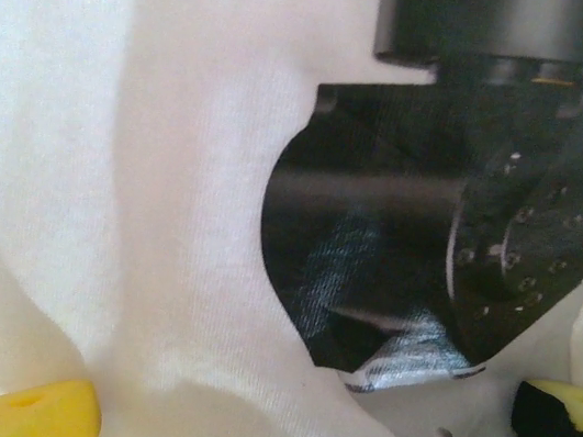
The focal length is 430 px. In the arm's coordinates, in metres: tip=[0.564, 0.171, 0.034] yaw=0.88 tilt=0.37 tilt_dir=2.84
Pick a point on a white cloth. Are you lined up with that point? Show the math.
White cloth: pixel (114, 197)
Spot straight below the gripper: (300, 401)
Gap right in the image ≈ -0.036 m
Gap up in the image ≈ 0.045 m
Image right, in the arm's axes = (cos(yaw), sin(yaw)) = (cos(0.88), sin(0.88)) = (0.637, 0.771)
Image up, in the arm's axes = (-sin(yaw), cos(yaw)) = (-0.771, 0.637)
Move = gap right * image right + gap up * image up = -0.036 * (0.637, 0.771) + 0.045 * (-0.771, 0.637) = (-0.058, 0.001) m
Target = tip + move = (0.564, 0.171) + (-0.058, 0.001) = (0.506, 0.172) m
Distance to move = sqrt((-0.058)^2 + 0.001^2) = 0.058 m
Lined up (within 0.02 m)? 0.058 >= 0.02, so no
